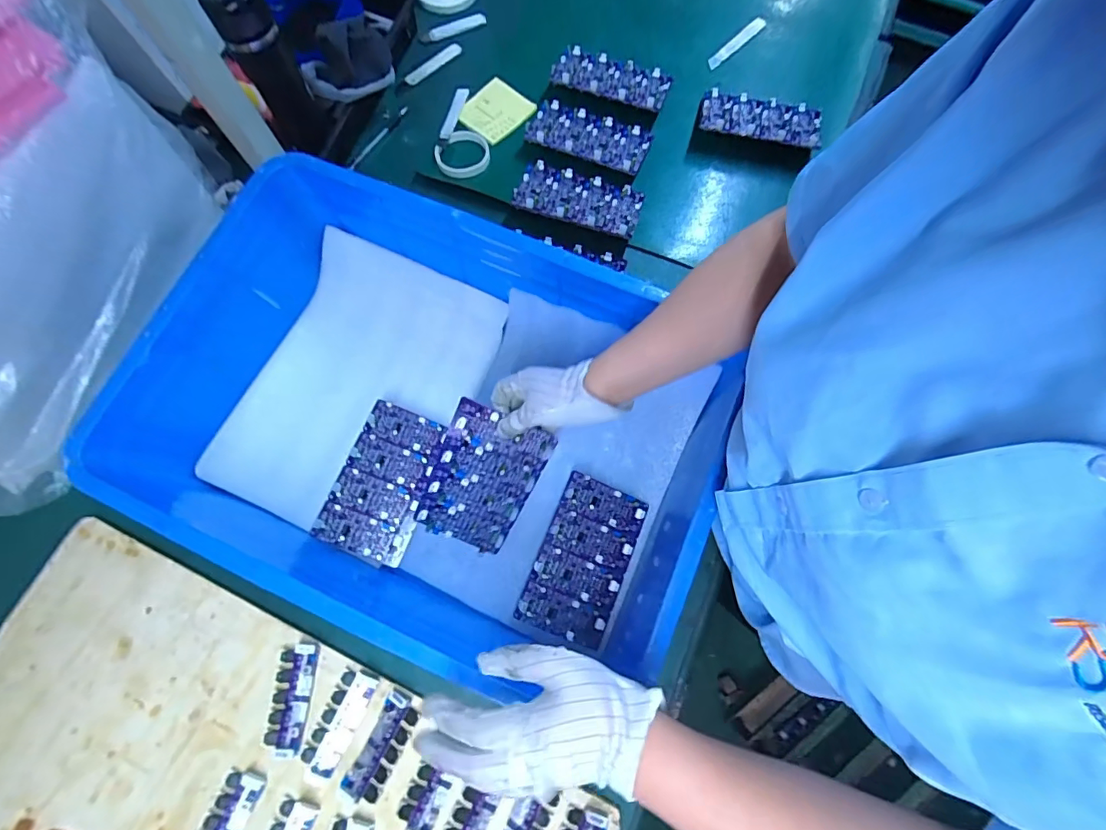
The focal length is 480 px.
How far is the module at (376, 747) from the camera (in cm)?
57.7
